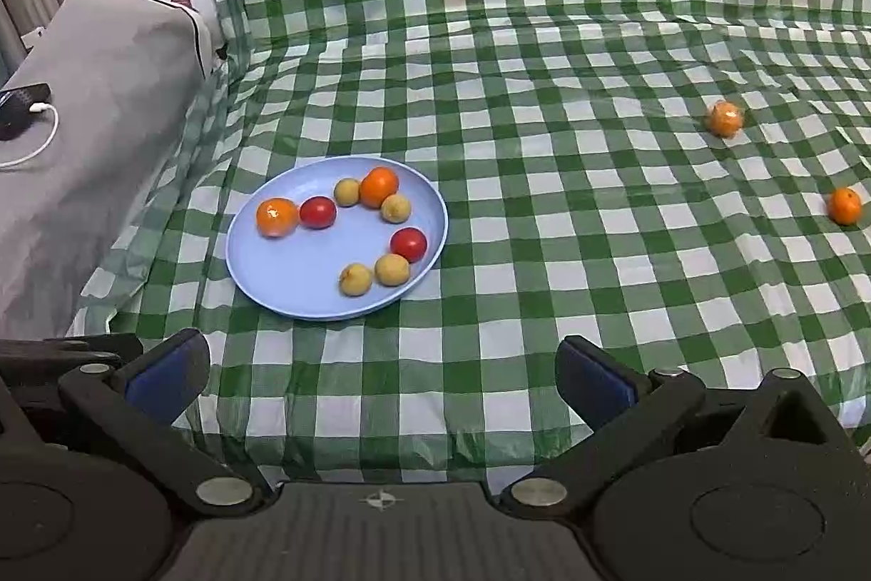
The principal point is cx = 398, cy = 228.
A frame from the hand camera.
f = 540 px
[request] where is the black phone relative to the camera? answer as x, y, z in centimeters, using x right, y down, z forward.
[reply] [-37.5, -9.5, 42.2]
